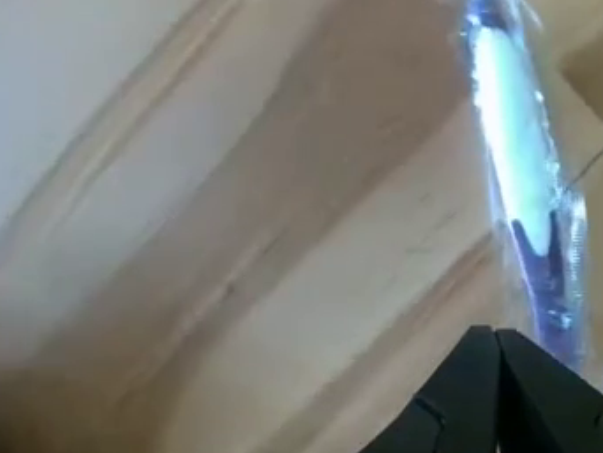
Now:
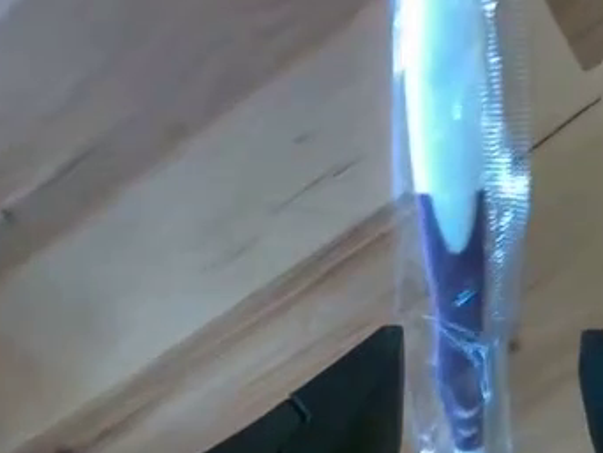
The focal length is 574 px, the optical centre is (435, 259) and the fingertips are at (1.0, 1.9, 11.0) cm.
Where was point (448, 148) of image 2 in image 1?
[523, 189]
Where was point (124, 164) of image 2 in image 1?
[304, 239]
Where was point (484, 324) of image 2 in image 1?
[568, 301]
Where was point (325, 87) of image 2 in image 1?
[432, 165]
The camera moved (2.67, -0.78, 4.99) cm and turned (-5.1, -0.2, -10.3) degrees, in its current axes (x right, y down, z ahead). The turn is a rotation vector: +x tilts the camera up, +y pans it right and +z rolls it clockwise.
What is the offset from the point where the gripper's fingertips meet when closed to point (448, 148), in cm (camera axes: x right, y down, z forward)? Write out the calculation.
In image 1: (523, 189)
Lens distortion: small
Without the rotation = (523, 189) rotated by (5.1, 0.2, 10.3) degrees = (542, 154)
Parallax in x = 542 - 448 = 94 px
Pixels from centre = 542 - 435 = 107 px
Depth = (focal length × move right - pixels from centre × move ahead) / parallax = (574 × 2.67 - 107 × 4.99) / 94 = (1532.58 - 533.93) / 94 = 998.65 / 94 = 10.6 cm
Right of the camera = (x - centre x) × depth / focal length = (448 - 435) × 10.6 / 574 = 0.2 cm
Down from the camera = (y - centre y) × depth / focal length = (148 - 259) × 10.6 / 574 = -2.0 cm
Offset = (right, down, depth) - fingertips = (0.2, -2.0, 10.6) - (1.0, 1.9, 11.0) = (-0.8, -3.9, -0.4) cm
Between the fingers? no
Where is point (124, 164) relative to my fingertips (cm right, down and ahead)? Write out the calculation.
In image 1: (304, 239)
Lens distortion: small
Without the rotation = (304, 239) rotated by (5.1, 0.2, 10.3) degrees = (315, 165)
Parallax in x = 315 - 124 = 191 px
Pixels from centre = 315 - 435 = -120 px
Depth = (focal length × move right - pixels from centre × move ahead) / parallax = (574 × 2.67 - (-120) × 4.99) / 191 = (1532.58 - (-598.8)) / 191 = 2131.38 / 191 = 11.2 cm
Right of the camera = (x - centre x) × depth / focal length = (124 - 435) × 11.2 / 574 = -6.1 cm
Down from the camera = (y - centre y) × depth / focal length = (164 - 259) × 11.2 / 574 = -1.9 cm
Offset = (right, down, depth) - fingertips = (-6.1, -1.9, 11.2) - (1.0, 1.9, 11.0) = (-7.1, -3.8, 0.2) cm
Between the fingers? no
